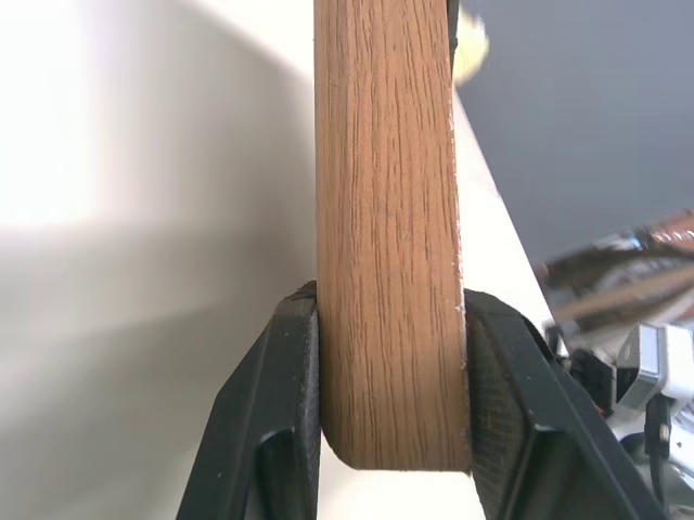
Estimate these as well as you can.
Give the depth of the surface at (403, 64) relative to the camera. (Unit: inches) Roughly is fine.
Answer:
3 inches
How far is the surface at (403, 64) to the surface at (369, 421), in inches? Roughly is fine.
Answer:
3 inches
Say the depth of the surface at (444, 83). (Unit: inches) Roughly is fine.
Answer:
3 inches
